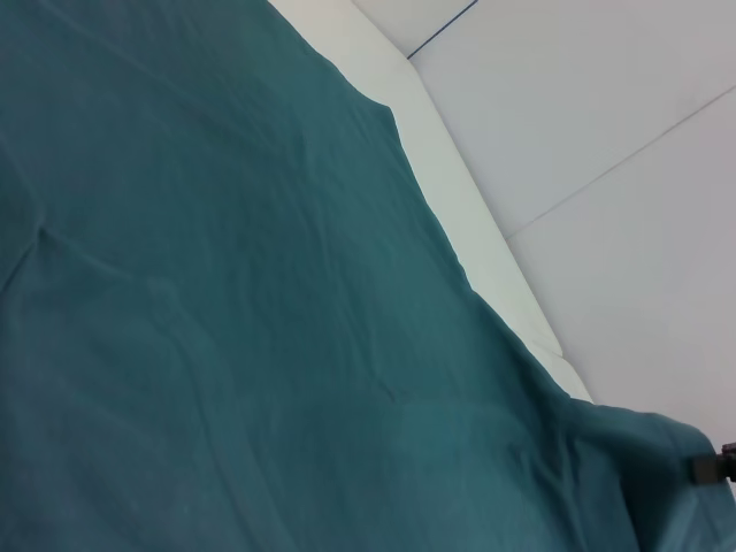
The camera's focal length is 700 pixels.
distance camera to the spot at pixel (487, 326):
63.8 cm
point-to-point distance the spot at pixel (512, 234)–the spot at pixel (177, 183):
70.5 cm
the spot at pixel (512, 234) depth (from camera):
99.5 cm
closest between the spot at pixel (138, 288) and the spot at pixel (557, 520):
the spot at pixel (138, 288)
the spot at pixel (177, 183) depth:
36.2 cm
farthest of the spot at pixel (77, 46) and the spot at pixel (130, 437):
the spot at pixel (77, 46)
